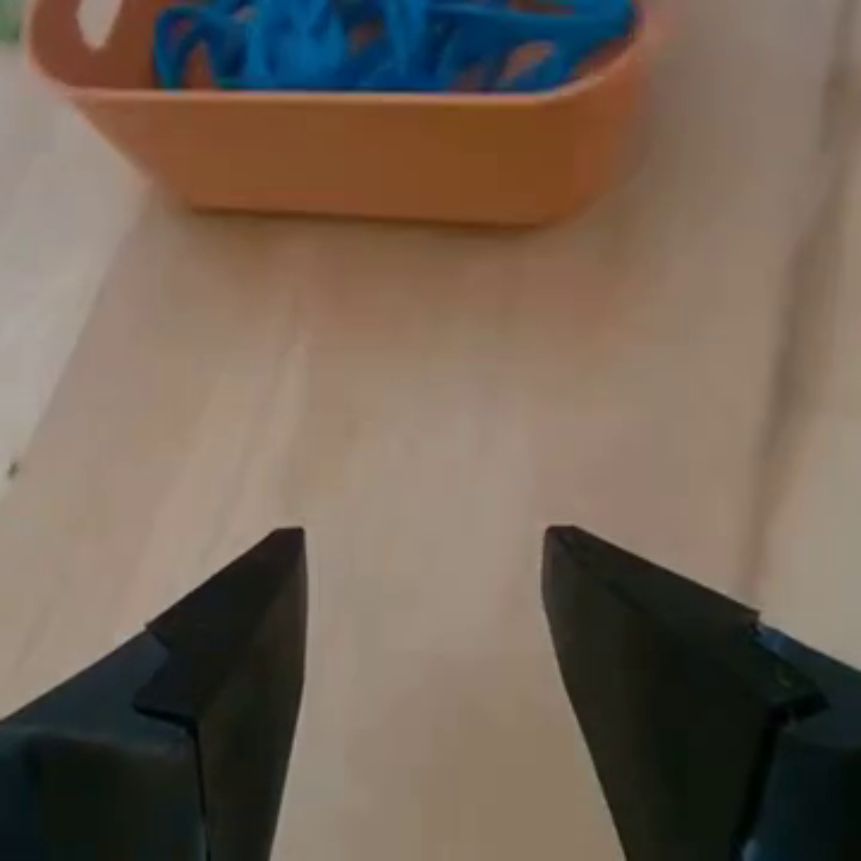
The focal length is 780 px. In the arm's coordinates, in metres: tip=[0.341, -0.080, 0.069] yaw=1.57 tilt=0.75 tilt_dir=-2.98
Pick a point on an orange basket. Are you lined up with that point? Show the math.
Orange basket: at (443, 156)
Going straight down, the gripper lands at: (446, 645)
Offset right in the image ~ 0.006 m
Offset up in the image ~ 0.102 m
Image right, in the arm's axes = (cos(yaw), sin(yaw)) = (cos(1.57), sin(1.57)) = (0.001, 1.000)
Image up, in the arm's axes = (-sin(yaw), cos(yaw)) = (-1.000, 0.001)
Move = offset right * image right + offset up * image up = 0.006 * (0.001, 1.000) + 0.102 * (-1.000, 0.001) = (-0.102, 0.006) m
New position = tip + move = (0.341, -0.080) + (-0.102, 0.006) = (0.239, -0.074) m
Length of the move = sqrt((-0.102)**2 + 0.006**2) = 0.102 m
Lined up (within 0.02 m)? 0.102 >= 0.02, so no
